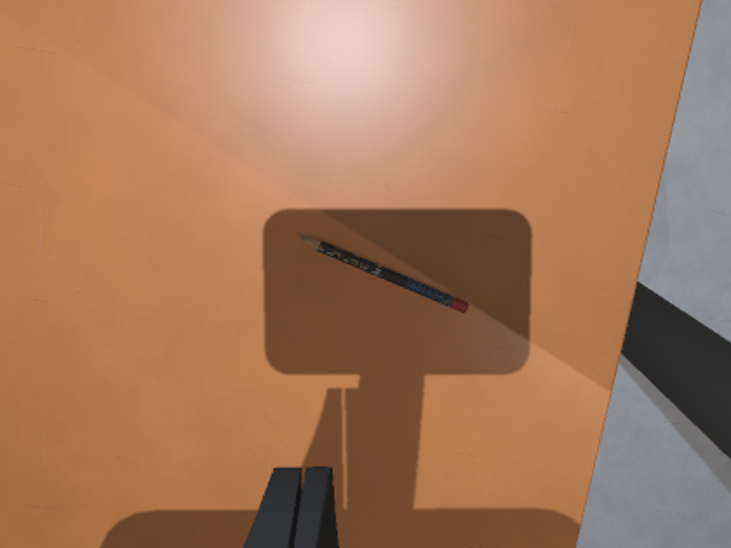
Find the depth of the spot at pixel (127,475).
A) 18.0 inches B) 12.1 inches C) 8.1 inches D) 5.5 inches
A)
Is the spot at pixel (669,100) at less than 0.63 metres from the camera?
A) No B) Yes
B)
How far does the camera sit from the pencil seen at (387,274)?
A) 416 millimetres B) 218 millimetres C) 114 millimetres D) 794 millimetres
A)
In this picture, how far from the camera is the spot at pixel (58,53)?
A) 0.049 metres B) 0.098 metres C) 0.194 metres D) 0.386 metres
D)
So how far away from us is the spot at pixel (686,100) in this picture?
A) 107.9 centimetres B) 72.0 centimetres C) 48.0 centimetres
A)
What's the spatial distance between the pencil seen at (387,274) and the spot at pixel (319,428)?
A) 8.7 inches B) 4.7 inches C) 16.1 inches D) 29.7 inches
B)
